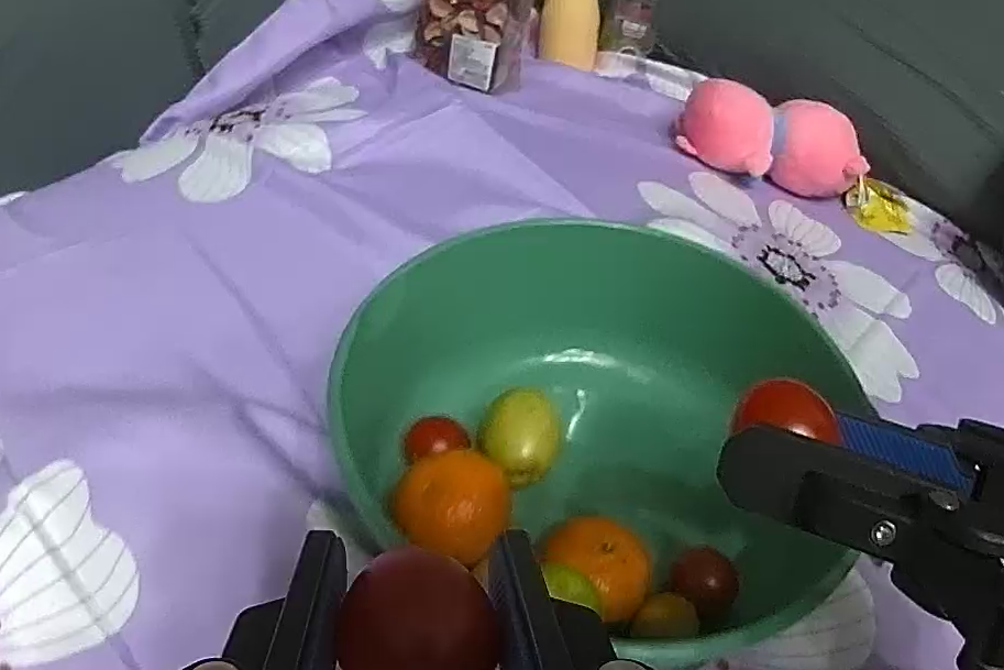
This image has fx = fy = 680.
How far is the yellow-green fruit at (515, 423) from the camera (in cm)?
28.1
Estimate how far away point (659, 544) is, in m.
0.27
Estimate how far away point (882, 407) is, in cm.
34.2
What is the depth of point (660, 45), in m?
0.69
